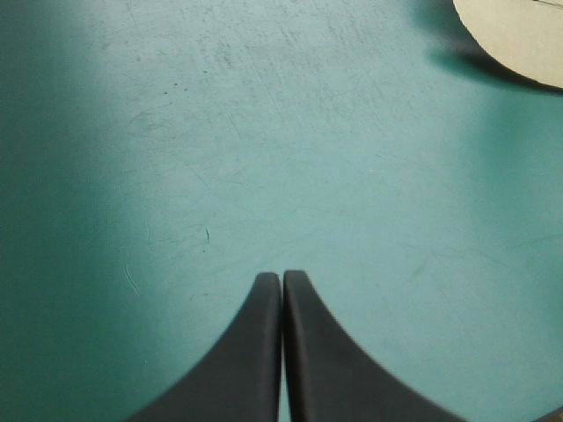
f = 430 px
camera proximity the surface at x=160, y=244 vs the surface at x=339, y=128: surface at x=160, y=244
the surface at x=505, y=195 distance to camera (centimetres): 32.2
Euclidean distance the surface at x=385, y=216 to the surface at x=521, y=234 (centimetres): 9.3
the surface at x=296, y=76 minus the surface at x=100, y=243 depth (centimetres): 10.4
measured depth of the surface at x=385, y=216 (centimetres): 30.4
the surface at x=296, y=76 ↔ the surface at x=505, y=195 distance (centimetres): 19.1
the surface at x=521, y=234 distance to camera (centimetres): 30.3
